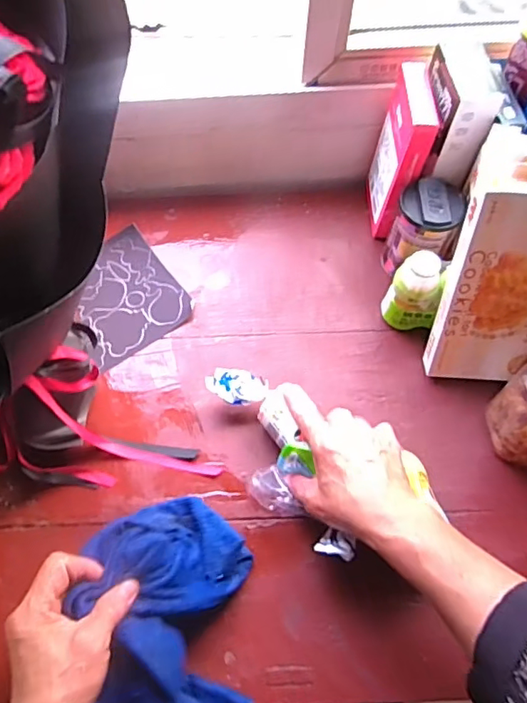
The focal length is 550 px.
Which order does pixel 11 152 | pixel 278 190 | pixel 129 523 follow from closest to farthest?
pixel 11 152 < pixel 129 523 < pixel 278 190

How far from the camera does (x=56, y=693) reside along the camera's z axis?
1.088ft

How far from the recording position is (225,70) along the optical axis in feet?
2.152

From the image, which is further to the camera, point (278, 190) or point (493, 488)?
point (278, 190)

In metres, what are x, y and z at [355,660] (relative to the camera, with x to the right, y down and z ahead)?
(0.076, 0.259, 0.456)

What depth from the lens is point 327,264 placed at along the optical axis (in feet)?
2.133

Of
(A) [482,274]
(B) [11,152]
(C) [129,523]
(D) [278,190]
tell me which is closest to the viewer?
(B) [11,152]

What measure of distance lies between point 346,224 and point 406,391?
9.12 inches

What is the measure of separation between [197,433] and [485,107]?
1.347ft

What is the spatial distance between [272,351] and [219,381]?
0.266ft

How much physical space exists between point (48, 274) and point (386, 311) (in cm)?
37.6

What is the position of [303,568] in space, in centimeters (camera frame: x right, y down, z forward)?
(3.4, 19.2, 48.0)

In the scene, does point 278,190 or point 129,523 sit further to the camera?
point 278,190

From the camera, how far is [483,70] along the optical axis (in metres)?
0.540

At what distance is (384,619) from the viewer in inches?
18.47

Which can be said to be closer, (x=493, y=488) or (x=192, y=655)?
(x=192, y=655)

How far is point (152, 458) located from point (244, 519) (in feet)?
0.347

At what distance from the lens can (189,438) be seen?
21.27 inches

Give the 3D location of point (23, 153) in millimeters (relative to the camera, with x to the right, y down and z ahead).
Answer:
(-111, -91, 249)

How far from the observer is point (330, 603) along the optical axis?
472 mm

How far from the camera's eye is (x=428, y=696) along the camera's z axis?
0.446 meters

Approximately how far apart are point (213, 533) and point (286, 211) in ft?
1.323

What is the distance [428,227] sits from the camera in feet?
1.826
